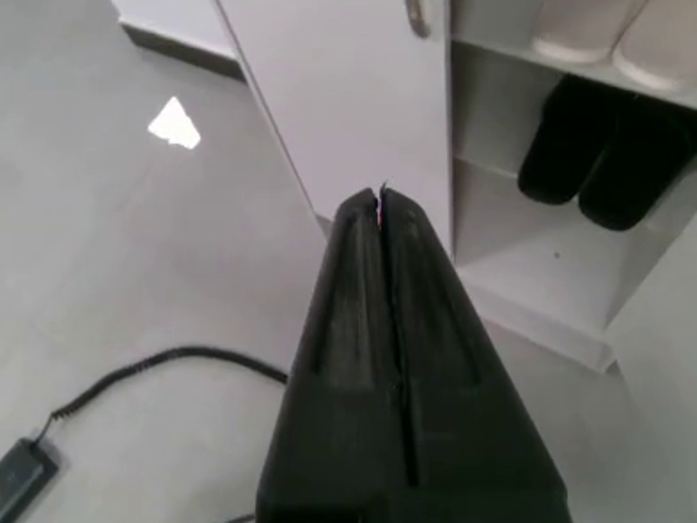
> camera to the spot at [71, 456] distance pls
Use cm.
Looks like 103.6 centimetres.
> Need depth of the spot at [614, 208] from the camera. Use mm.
656 millimetres, roughly.
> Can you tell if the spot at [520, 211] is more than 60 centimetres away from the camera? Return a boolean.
True
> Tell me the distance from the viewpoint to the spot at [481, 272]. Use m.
It's about 0.882 metres away.
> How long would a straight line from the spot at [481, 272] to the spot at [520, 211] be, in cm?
I get 12.4 centimetres.
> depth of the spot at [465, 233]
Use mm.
The depth is 925 millimetres.
